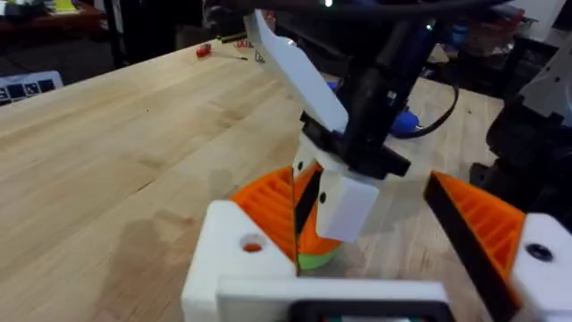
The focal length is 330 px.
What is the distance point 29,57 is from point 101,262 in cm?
319.9

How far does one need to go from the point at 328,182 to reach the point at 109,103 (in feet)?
1.525

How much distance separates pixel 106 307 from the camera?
11.07 inches

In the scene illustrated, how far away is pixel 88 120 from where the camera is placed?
0.511 m

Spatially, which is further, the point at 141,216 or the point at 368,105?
the point at 141,216

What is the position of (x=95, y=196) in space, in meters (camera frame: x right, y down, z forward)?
(-0.222, 0.038, 0.383)

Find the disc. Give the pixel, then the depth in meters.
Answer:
[313, 262], 0.328 meters

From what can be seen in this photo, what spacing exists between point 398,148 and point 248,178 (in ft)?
0.902

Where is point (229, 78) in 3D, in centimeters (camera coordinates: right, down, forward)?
(-11.9, -18.9, 71.6)

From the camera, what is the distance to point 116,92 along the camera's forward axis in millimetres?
596

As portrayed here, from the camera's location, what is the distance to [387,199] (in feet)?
1.476

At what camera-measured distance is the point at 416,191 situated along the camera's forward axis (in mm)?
471

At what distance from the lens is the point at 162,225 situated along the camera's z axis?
1.184 feet

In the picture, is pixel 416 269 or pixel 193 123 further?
pixel 193 123

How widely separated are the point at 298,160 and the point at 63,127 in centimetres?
38.2

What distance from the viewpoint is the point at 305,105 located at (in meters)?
0.249

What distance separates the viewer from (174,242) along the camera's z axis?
344 millimetres

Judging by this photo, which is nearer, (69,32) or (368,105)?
(368,105)
